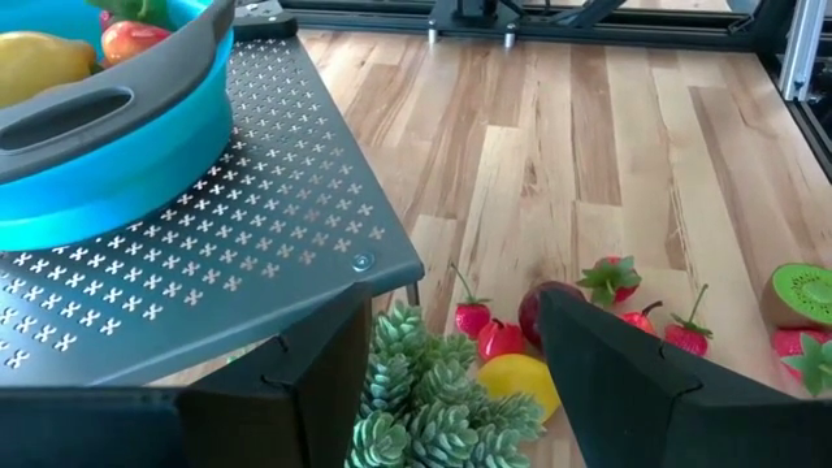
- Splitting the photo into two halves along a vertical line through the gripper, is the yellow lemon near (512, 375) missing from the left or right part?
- Left
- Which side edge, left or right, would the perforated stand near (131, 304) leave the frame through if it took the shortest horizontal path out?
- Left
